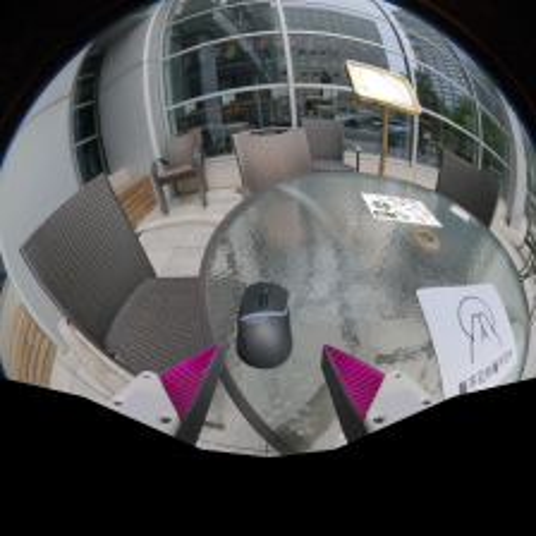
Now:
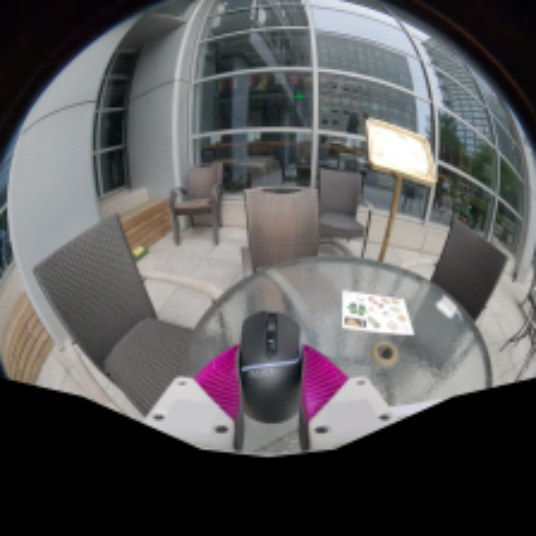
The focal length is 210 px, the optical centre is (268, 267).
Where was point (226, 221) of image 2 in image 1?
[211, 184]
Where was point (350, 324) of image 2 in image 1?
[381, 216]
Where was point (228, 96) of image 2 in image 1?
[196, 71]
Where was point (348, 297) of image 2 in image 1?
[368, 198]
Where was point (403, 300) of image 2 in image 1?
[420, 202]
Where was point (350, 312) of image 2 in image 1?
[376, 207]
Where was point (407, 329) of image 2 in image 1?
[435, 222]
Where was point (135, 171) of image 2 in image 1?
[112, 155]
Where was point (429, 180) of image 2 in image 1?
[415, 111]
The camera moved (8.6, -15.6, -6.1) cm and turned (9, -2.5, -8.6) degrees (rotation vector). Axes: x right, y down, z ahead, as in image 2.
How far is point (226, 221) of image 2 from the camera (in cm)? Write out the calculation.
In image 1: (211, 184)
Lens distortion: too large to triangulate
Estimated depth ≈ 299.9 cm
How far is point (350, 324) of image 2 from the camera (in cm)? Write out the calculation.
In image 1: (381, 216)
Lens distortion: too large to triangulate
Estimated depth ≈ 49.9 cm
